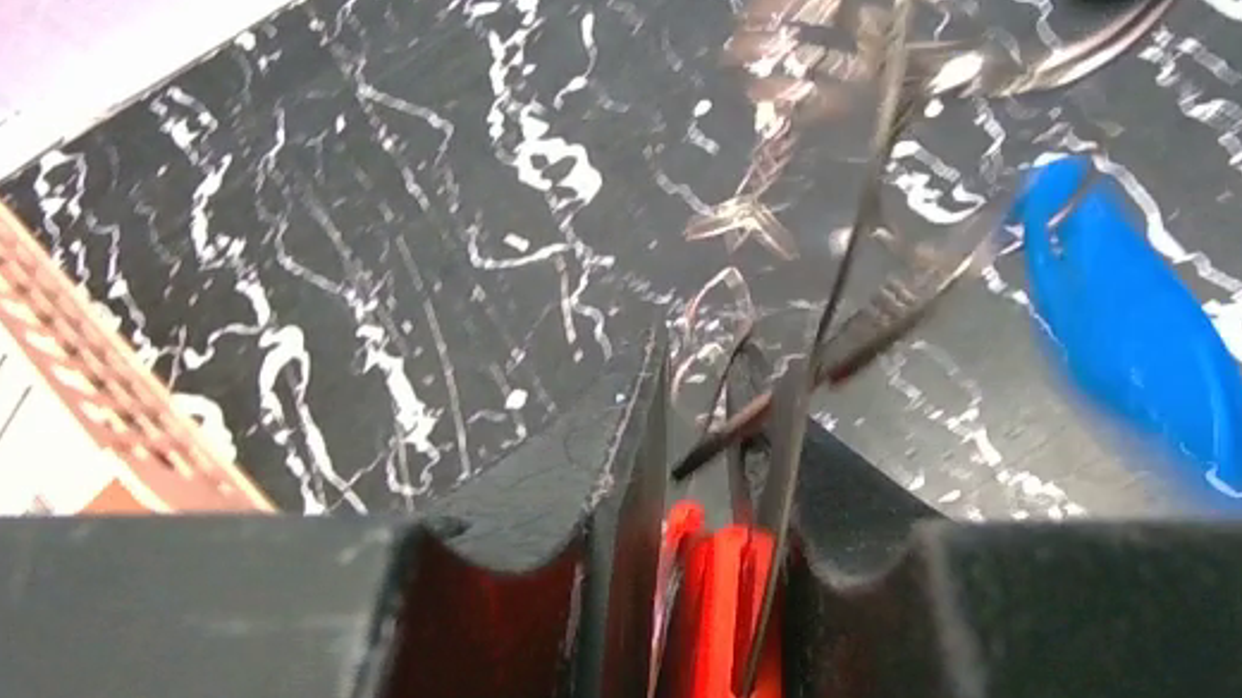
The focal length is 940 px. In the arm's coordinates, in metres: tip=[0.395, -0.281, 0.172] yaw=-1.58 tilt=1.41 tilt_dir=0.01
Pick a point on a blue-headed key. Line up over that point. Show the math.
Blue-headed key: at (1130, 335)
Spot straight below the gripper: (791, 578)
Error right in the picture ~ 0.113 m
Error up in the picture ~ 0.070 m
Picture right, in the arm's axes = (cos(yaw), sin(yaw)) = (cos(-1.58), sin(-1.58)) = (-0.009, -1.000)
Picture up, in the arm's axes = (-sin(yaw), cos(yaw)) = (1.000, -0.009)
Move = error right * picture right + error up * picture up = 0.113 * (-0.009, -1.000) + 0.070 * (1.000, -0.009) = (0.069, -0.114) m
Goal = tip + move = (0.395, -0.281) + (0.069, -0.114) = (0.464, -0.395) m
Distance to move = sqrt(0.069**2 + (-0.114)**2) = 0.133 m
Lined up before the move (within 0.02 m)? 0.133 >= 0.02, so no
